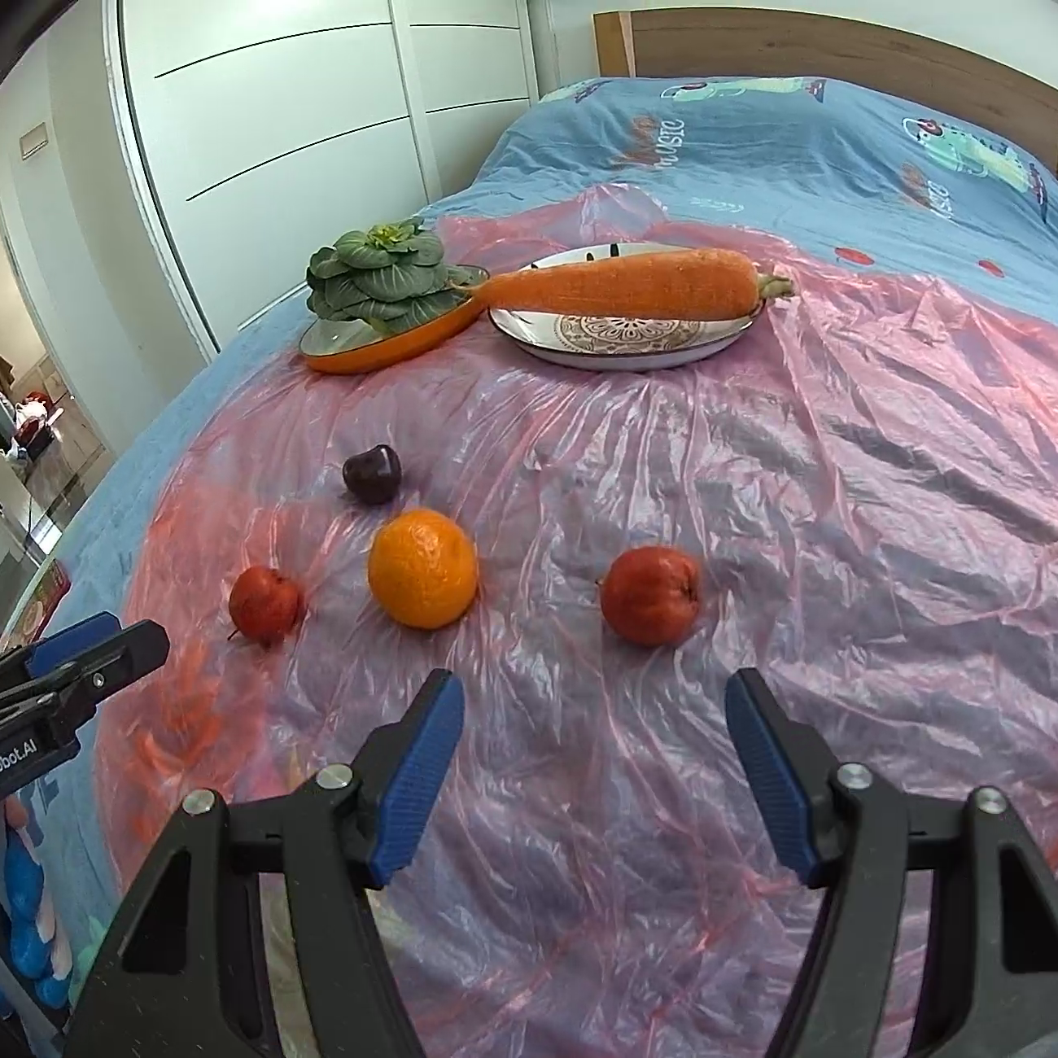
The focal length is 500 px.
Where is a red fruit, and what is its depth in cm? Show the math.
Position in the image: (650, 596)
Opposite edges: (649, 545), (649, 649)
Apparent size = 649 − 545 = 104 px
True size ≈ 3.4 cm
Depth = focal length × true size ÷ apparent size = 500 × 3.4 ÷ 104 = 16.3 cm
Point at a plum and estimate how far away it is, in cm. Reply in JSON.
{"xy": [373, 474], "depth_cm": 22.2}
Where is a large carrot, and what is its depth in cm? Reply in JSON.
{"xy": [626, 285], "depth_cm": 28.2}
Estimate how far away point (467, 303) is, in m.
0.337
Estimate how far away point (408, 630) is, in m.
0.182
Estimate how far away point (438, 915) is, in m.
0.117
